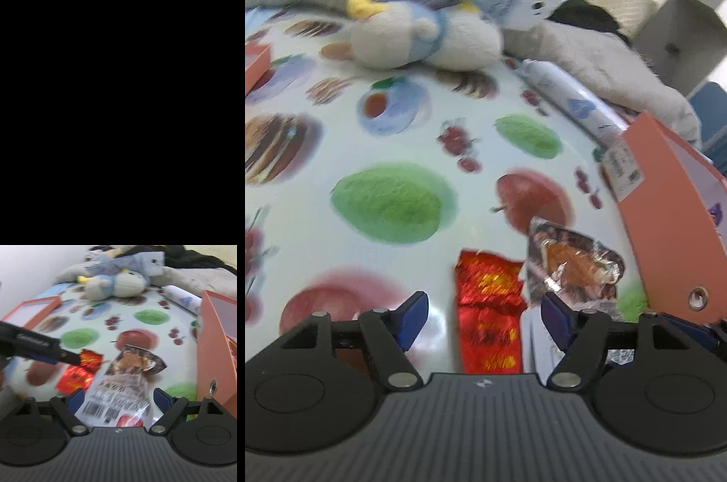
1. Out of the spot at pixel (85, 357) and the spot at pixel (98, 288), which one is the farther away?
spot at pixel (98, 288)
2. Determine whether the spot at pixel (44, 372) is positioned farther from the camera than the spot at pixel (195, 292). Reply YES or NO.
NO
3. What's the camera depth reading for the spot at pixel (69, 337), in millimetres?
334
